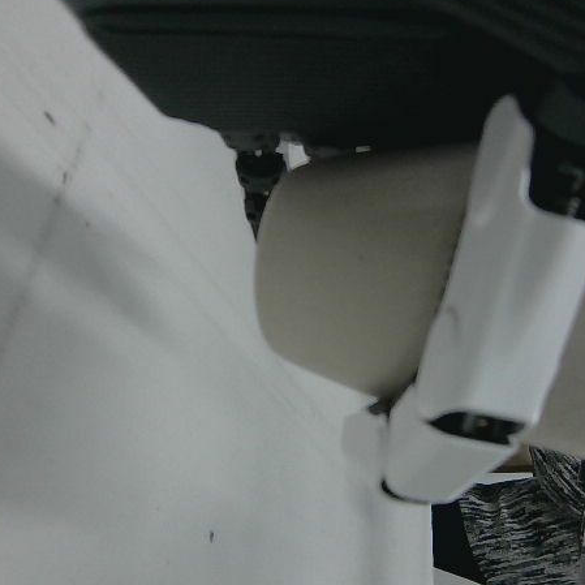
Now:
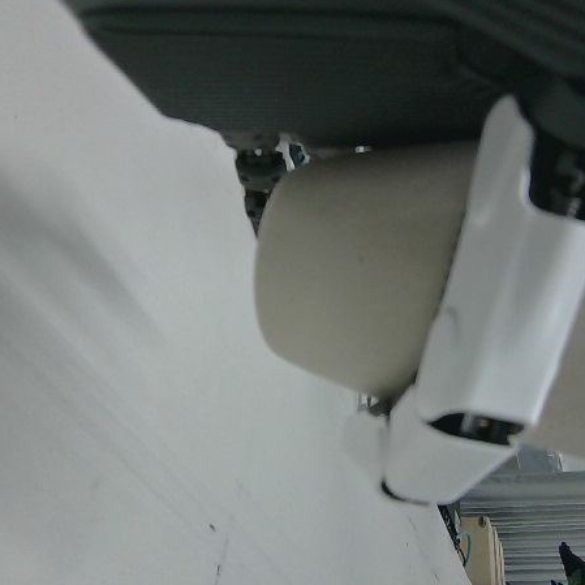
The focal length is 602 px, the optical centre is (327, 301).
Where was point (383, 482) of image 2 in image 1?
on the gripper
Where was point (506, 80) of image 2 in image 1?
on the gripper
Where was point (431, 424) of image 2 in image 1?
on the gripper
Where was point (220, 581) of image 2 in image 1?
[72, 195]
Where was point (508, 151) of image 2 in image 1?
on the gripper
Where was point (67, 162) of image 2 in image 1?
out of view
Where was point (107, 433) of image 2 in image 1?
out of view
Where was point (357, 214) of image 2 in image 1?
moved
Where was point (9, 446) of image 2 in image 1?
out of view
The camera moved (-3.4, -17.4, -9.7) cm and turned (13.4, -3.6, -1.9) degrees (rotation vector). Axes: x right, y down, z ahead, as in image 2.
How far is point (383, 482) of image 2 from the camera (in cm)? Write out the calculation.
In image 1: it moves with the camera, so can't triangulate
Depth ≈ 10.9 cm
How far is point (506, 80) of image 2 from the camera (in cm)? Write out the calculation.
In image 1: it moves with the camera, so can't triangulate
Depth ≈ 7.4 cm
